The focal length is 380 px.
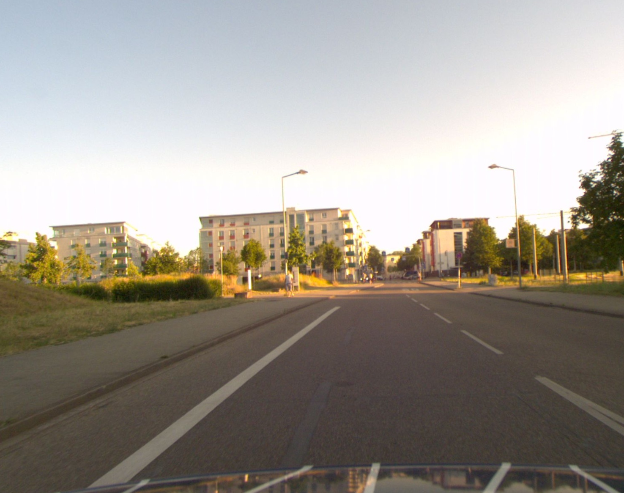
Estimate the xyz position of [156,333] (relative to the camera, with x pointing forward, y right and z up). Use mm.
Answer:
(11523, -4154, -2457)

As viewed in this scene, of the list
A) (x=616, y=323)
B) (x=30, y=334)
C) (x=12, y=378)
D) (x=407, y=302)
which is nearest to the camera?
(x=12, y=378)

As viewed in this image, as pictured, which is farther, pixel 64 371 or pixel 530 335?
pixel 530 335

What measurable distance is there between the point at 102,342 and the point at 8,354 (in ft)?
5.92

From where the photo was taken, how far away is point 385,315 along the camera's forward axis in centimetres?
1456

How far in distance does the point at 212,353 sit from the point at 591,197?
59.2 ft

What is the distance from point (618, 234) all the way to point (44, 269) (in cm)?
4650

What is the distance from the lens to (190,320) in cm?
1438

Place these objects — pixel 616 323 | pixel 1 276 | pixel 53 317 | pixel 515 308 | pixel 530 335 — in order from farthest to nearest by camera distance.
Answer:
pixel 1 276 → pixel 53 317 → pixel 515 308 → pixel 616 323 → pixel 530 335

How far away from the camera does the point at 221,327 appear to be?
12296 mm

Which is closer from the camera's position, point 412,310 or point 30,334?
point 30,334

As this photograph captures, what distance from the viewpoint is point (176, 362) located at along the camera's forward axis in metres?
7.47

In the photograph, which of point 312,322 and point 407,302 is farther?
point 407,302

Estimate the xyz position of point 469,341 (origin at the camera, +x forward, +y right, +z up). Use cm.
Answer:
(850, 378, -224)

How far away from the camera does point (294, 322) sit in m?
13.5

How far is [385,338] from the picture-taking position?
944cm

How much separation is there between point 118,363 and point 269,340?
138 inches

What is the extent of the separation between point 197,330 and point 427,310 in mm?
9222

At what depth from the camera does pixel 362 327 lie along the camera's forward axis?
1159 centimetres

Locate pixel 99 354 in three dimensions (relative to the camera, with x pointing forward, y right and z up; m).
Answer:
(8.82, -4.29, -2.29)

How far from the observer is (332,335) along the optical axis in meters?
10.4

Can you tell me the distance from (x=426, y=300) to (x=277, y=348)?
14245mm

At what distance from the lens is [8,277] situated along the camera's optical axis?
872 inches
